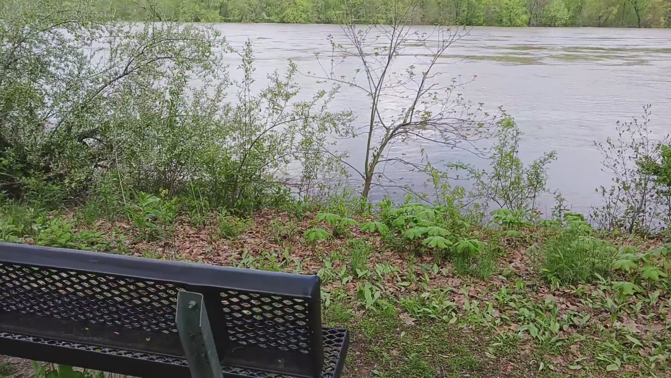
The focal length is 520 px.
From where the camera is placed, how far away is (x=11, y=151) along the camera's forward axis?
19.4 ft

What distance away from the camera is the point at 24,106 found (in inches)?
239

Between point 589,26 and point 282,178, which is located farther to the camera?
point 589,26

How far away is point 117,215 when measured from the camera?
17.2 ft

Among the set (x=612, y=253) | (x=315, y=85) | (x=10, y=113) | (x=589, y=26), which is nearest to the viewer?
(x=612, y=253)

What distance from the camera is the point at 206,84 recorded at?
6535mm

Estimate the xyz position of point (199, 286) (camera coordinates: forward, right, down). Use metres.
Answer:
(1.23, -0.32, 0.23)

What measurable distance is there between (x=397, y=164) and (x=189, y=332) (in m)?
8.38

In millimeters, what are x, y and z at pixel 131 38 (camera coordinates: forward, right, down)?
(6574, -2581, -1901)

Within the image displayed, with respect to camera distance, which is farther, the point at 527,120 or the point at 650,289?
the point at 527,120

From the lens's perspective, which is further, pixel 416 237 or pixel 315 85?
pixel 315 85

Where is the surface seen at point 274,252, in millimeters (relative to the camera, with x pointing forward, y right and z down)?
(4355, -511, 531)

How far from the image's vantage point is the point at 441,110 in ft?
28.0

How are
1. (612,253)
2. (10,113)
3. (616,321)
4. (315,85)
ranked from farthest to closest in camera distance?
(315,85), (10,113), (612,253), (616,321)

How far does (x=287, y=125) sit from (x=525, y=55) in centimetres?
1576

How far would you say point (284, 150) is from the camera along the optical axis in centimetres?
652

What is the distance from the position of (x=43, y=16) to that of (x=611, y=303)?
650 centimetres

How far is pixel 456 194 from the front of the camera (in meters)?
6.29

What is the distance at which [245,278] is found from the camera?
1205mm

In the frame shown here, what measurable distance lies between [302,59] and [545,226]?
395 inches

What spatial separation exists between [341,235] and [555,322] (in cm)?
217

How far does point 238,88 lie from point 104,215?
2811 mm

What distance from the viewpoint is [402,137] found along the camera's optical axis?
845cm
